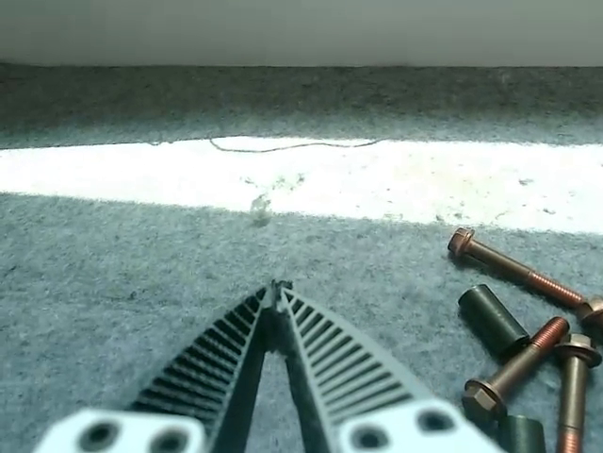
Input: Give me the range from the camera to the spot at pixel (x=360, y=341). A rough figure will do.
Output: 10 centimetres
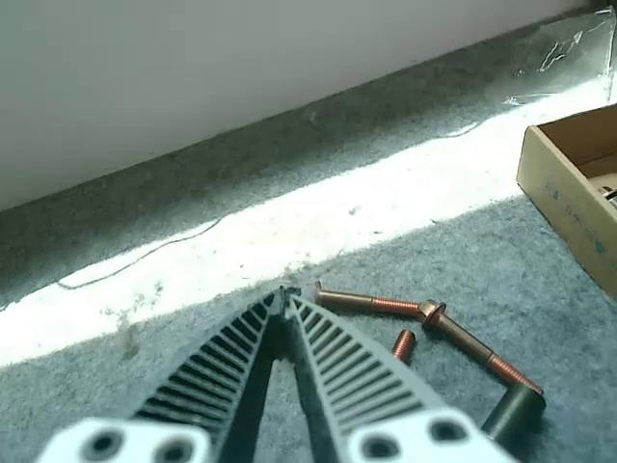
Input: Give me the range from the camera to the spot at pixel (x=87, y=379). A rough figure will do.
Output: 29 centimetres
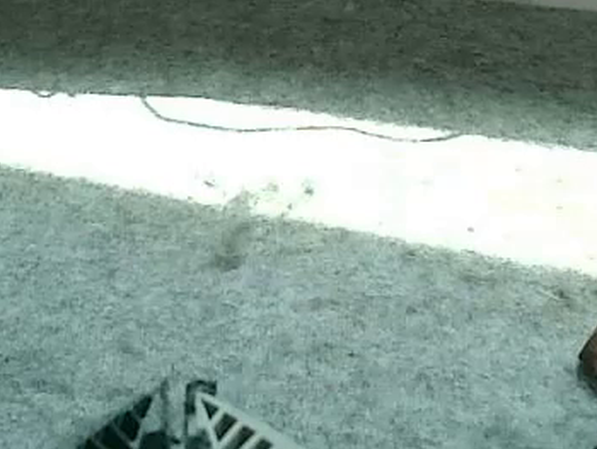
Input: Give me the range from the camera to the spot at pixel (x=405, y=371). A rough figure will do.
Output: 26 centimetres
